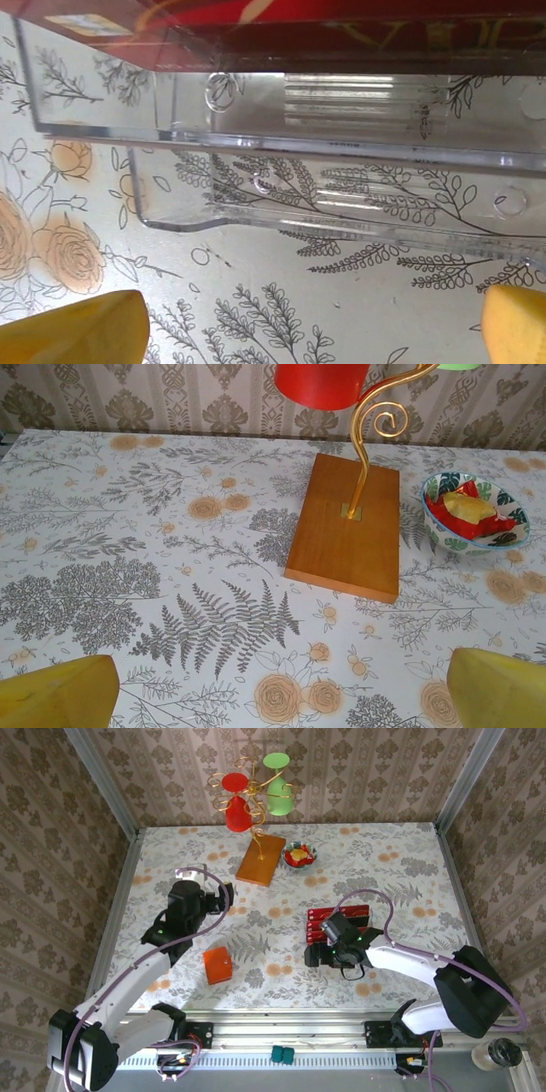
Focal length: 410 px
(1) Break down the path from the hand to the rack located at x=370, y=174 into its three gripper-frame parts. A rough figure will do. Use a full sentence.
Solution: My fingers reach the rack located at x=370, y=174 once I move 1 in right, 1 in up and 1 in forward.
